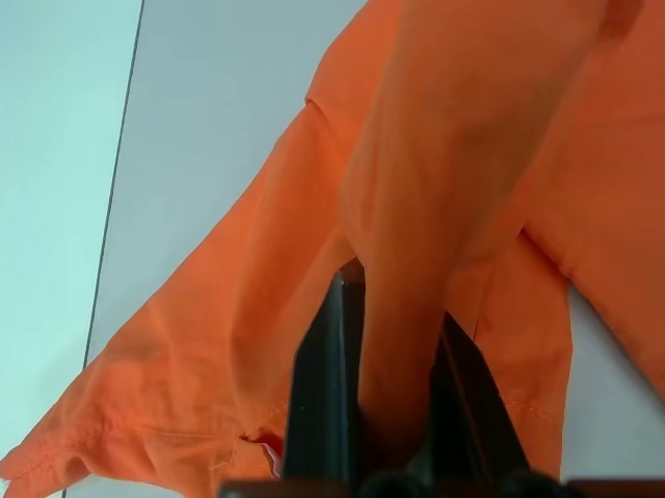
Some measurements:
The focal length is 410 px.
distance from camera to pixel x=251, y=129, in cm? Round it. 21cm
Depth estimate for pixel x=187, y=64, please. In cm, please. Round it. 23cm
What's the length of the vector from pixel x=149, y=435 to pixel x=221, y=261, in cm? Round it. 7cm
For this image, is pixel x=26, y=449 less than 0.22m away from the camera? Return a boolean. True
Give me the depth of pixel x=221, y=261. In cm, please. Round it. 15cm
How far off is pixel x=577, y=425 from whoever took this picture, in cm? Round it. 13cm
